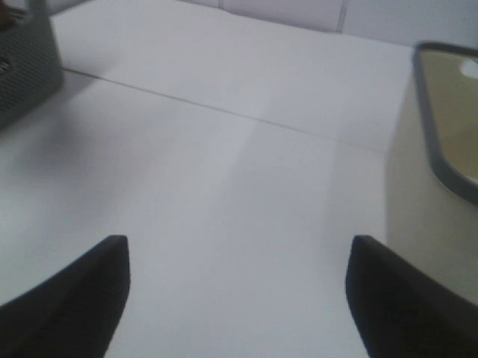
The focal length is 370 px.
Q: How far are the tips of the gripper jaws from the grey perforated basket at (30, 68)? In cm, please.
A: 42.7
